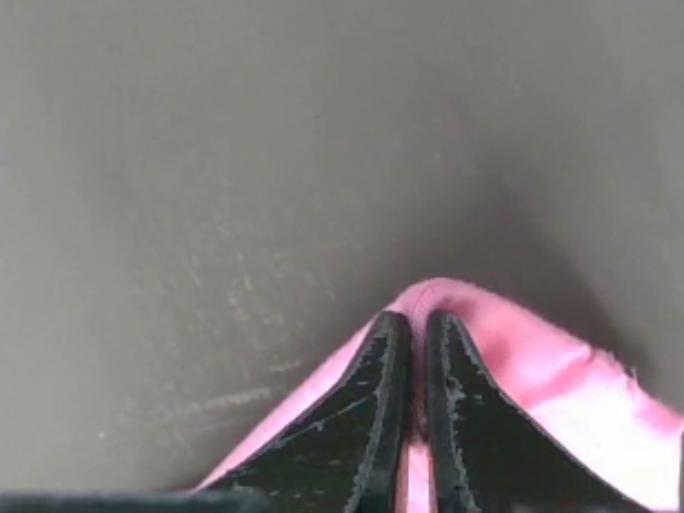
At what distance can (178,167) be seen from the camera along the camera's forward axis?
207 millimetres

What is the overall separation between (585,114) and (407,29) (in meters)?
0.041

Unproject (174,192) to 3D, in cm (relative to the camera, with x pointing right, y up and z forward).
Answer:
(-3.9, 1.5, 21.0)

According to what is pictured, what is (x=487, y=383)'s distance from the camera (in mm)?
109

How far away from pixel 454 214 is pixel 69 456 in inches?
5.13

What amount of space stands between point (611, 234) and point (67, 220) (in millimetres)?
131

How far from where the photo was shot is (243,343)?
8.60 inches

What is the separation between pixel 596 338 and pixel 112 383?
125 mm

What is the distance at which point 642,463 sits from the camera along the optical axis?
0.184 meters

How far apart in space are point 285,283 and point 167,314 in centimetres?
3.4

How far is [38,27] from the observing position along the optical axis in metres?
0.207

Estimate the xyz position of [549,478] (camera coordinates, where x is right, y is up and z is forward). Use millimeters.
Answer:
(19, -20, 79)

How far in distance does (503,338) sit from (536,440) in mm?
89

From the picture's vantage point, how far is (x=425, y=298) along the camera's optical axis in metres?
0.187

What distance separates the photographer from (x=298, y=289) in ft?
0.683

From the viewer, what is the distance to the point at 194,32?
19.4 cm

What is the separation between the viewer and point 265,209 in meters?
0.204

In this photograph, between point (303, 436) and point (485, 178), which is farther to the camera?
point (485, 178)

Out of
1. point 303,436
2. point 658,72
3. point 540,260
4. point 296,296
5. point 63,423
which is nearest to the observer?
point 303,436

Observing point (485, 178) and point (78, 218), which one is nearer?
point (485, 178)

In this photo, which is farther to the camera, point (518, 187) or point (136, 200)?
point (136, 200)

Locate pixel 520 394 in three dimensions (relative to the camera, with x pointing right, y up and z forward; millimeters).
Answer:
(37, -28, 177)

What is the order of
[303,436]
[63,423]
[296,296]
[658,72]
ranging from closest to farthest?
[303,436]
[658,72]
[296,296]
[63,423]
